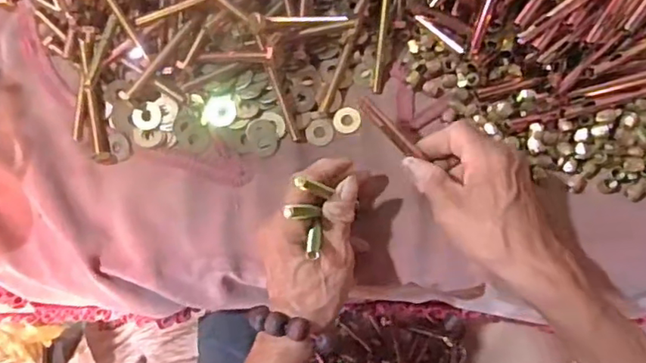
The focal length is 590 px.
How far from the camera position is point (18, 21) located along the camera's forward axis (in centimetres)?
54.5

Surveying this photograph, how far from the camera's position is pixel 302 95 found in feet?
1.726

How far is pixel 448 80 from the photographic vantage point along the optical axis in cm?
53.4

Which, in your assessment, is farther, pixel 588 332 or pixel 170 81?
pixel 170 81

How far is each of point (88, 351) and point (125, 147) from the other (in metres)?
0.486

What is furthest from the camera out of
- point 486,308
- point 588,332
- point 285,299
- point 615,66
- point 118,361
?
point 118,361

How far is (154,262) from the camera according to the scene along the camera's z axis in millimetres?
499

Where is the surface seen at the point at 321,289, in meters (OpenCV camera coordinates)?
(-0.001, 0.080, 0.435)

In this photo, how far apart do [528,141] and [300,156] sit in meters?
0.198

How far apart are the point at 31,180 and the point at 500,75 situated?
16.61 inches

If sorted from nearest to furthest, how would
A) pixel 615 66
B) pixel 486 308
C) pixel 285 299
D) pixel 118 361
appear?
pixel 285 299 → pixel 615 66 → pixel 486 308 → pixel 118 361

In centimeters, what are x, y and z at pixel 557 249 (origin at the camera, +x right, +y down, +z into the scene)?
(17.0, 4.9, 42.5)

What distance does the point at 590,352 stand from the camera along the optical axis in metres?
0.398

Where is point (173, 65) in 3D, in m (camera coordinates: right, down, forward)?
(-0.135, -0.105, 0.530)

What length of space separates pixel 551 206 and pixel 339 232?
196 mm

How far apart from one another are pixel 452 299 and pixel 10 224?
1.362 feet

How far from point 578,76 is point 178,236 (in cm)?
36.9

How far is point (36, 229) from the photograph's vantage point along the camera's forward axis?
0.511m

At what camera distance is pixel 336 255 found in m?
0.436

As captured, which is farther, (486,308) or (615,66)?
(486,308)

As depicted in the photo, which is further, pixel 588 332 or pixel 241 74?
pixel 241 74

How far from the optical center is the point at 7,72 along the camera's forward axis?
526 mm

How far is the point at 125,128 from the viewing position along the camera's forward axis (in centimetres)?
51.7
